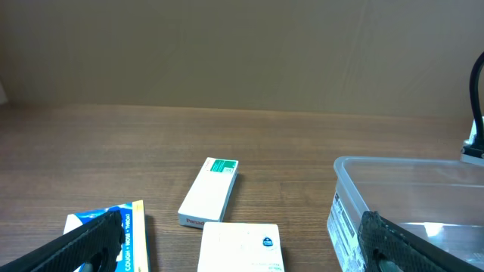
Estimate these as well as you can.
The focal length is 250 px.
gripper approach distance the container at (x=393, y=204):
17 cm
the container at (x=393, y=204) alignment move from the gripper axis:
right 19 cm and down 14 cm
